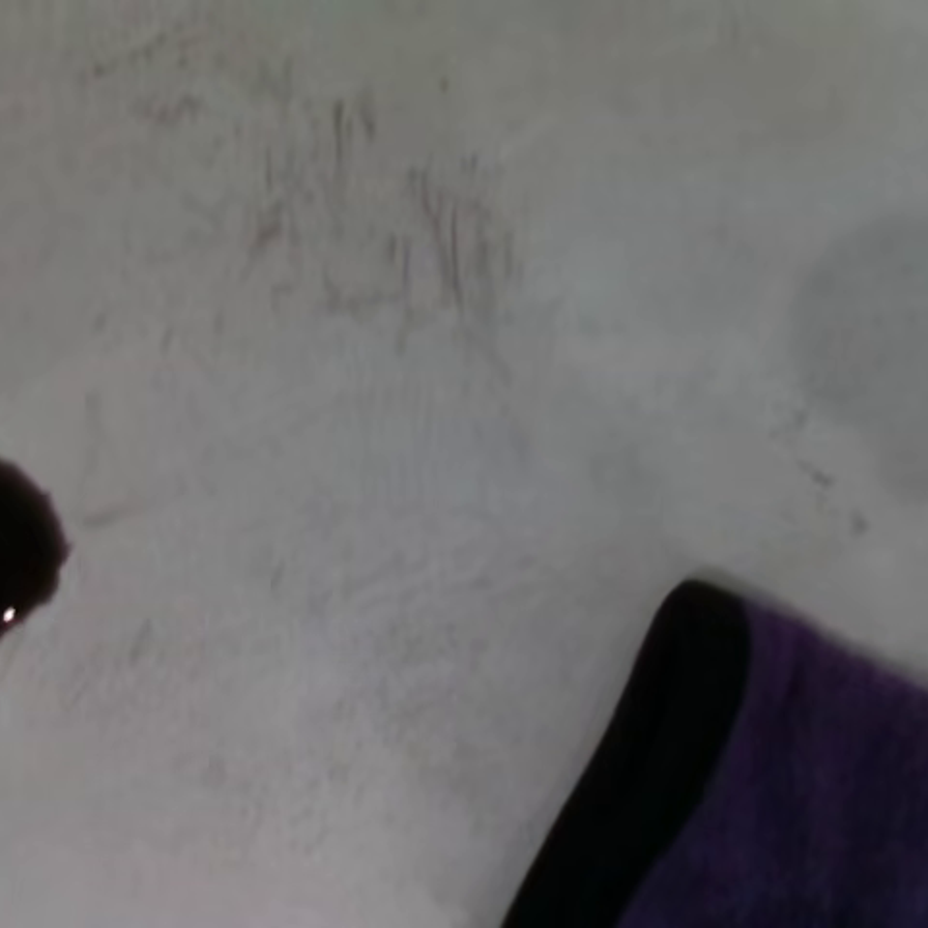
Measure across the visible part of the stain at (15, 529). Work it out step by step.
Real size ~ 2.5 cm
Edge pixels: (15, 466), (15, 625)
Size in the image = 625 - 466 = 159 px
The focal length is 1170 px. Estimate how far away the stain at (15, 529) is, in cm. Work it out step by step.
Depth = focal length * real size / size in the image = 1170 * 2.5 / 159 = 18.4 cm
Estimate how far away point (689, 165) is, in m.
0.200
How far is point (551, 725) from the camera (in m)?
0.186
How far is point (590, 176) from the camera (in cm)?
19.8
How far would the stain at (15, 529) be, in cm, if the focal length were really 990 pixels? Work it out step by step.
Depth = focal length * real size / size in the image = 990 * 2.5 / 159 = 15.6 cm
